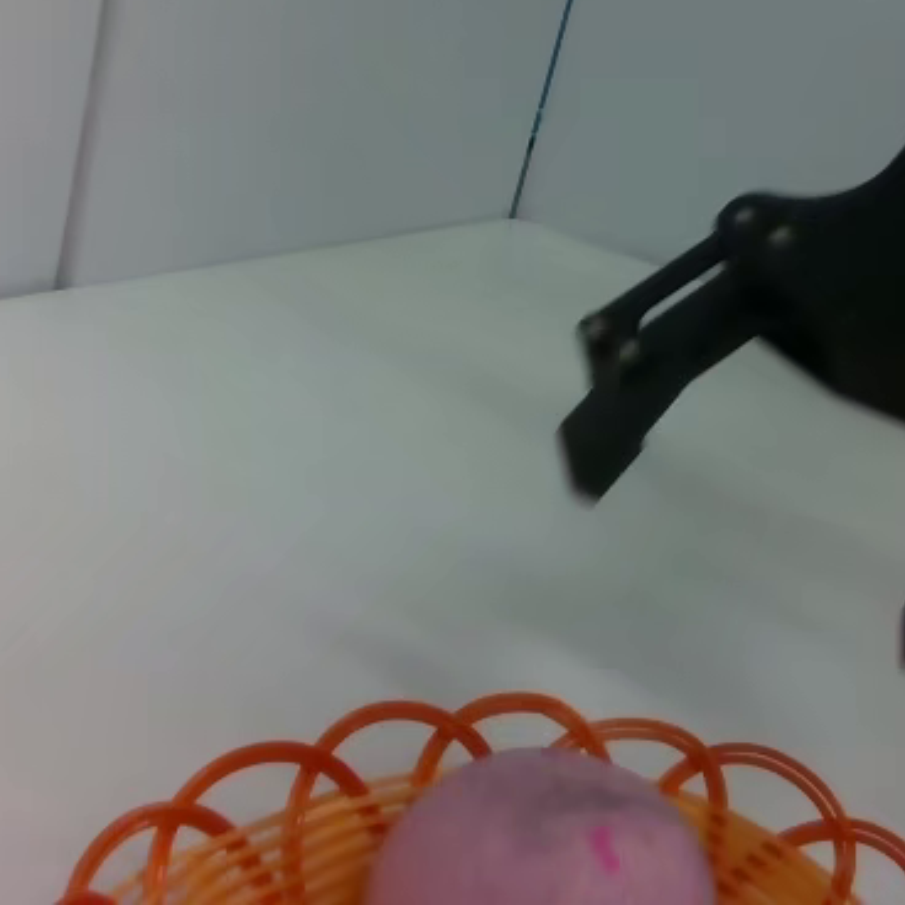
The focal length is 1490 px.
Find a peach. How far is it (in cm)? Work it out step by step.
Location: (534, 837)
Edges: (394, 826), (692, 826)
Span in pixels = 692 - 394 = 298 px
Actual span: about 5.3 cm
Distance from the camera = focal length * actual span / span in pixels = 1490 * 5.3 / 298 = 26.5 cm
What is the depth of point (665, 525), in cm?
51.6
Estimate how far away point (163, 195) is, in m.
0.62
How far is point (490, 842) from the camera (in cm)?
25.3
